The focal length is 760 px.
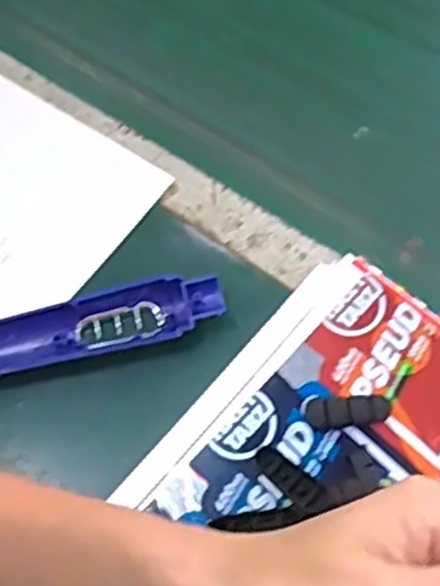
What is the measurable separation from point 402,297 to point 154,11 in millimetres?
313

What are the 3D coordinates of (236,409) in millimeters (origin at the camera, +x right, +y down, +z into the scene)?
(10, 64, 433)

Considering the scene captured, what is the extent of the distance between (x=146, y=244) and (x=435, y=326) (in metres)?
0.187

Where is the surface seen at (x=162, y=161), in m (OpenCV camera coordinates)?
(-0.040, -0.092, 0.520)

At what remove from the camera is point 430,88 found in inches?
21.84

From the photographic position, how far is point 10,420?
0.445 metres

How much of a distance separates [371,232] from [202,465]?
0.191 m

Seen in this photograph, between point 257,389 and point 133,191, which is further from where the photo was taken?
point 133,191

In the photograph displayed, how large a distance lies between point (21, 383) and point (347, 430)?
19.0 centimetres

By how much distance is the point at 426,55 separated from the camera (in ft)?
1.886

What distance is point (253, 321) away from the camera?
1.524 feet

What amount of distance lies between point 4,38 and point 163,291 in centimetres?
27.9

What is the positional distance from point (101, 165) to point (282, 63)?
0.165 meters

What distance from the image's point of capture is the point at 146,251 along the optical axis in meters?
0.486

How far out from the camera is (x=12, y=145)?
0.523 m

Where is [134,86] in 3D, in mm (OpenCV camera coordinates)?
(-65, -158, 572)

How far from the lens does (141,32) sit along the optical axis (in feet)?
1.921

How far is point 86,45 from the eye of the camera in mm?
587

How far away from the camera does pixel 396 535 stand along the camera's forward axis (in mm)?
252
